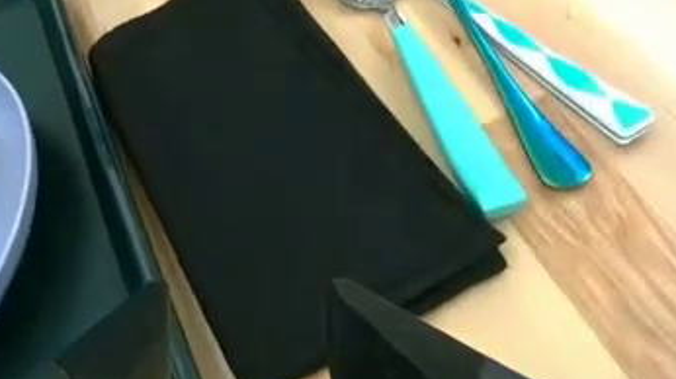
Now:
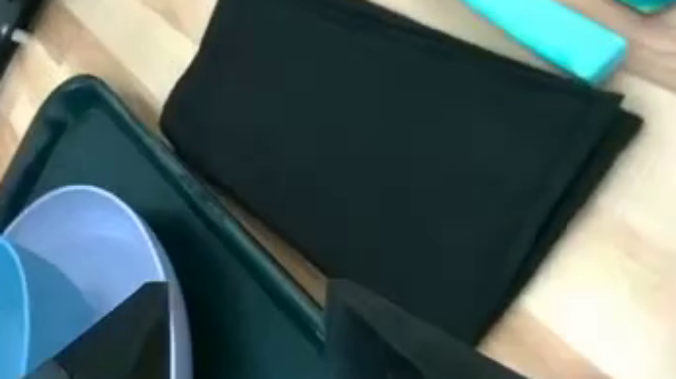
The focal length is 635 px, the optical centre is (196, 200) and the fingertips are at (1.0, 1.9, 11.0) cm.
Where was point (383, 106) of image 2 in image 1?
[312, 147]
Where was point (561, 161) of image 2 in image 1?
[432, 267]
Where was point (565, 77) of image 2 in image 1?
[469, 200]
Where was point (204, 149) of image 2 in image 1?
[121, 99]
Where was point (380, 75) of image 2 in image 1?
[322, 119]
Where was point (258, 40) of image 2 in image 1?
[227, 28]
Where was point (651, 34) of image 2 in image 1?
[543, 203]
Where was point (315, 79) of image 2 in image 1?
[262, 91]
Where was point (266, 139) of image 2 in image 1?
[188, 118]
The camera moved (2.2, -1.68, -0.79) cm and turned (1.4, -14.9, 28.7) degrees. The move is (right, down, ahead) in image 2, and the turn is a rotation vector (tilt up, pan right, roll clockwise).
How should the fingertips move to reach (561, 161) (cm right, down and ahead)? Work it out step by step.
In image 1: (432, 267)
Lens distortion: small
Corrected for the turn = (432, 267) rotated by (-1.4, 14.9, -28.7) degrees = (647, 108)
Parallax in x = 647 - 561 = 86 px
Pixels from centre = 647 - 196 = 451 px
Depth = (focal length · move right - pixels from centre · move ahead) / parallax = (635 · 2.2 - 451 · (-0.79)) / 86 = (1397 - (-356.29)) / 86 = 1753.29 / 86 = 20.4 cm
Right of the camera = (x - centre x) · depth / focal length = (561 - 196) · 20.4 / 635 = 11.7 cm
Down from the camera = (y - centre y) · depth / focal length = (161 - 200) · 20.4 / 635 = -1.3 cm
Offset = (right, down, depth) - fingertips = (11.7, -1.3, 20.4) - (1.0, 1.9, 11.0) = (10.7, -3.2, 9.4) cm
Is that point where the fingertips would close? no
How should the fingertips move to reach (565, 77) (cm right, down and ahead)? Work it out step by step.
In image 1: (469, 200)
Lens distortion: small
Corrected for the turn = (469, 200) rotated by (-1.4, 14.9, -28.7) degrees = (649, 19)
Parallax in x = 649 - 565 = 84 px
Pixels from centre = 649 - 196 = 453 px
Depth = (focal length · move right - pixels from centre · move ahead) / parallax = (635 · 2.2 - 453 · (-0.79)) / 84 = (1397 - (-357.87)) / 84 = 1754.87 / 84 = 20.9 cm
Right of the camera ≈ 12.3 cm
Down from the camera ≈ -4.1 cm
Offset = (right, down, depth) - fingertips = (12.3, -4.1, 20.9) - (1.0, 1.9, 11.0) = (11.3, -6.0, 9.9) cm
Is that point where the fingertips would close? no
